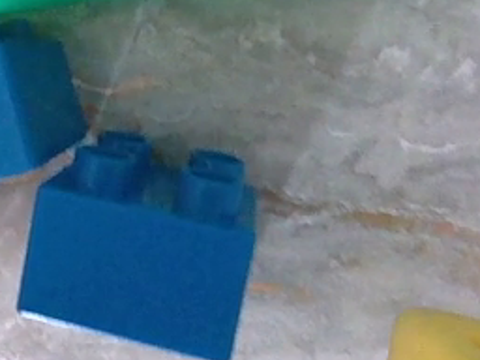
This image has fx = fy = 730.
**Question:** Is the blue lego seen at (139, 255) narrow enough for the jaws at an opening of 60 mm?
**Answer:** Yes

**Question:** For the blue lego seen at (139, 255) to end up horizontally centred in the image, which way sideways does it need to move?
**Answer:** Right

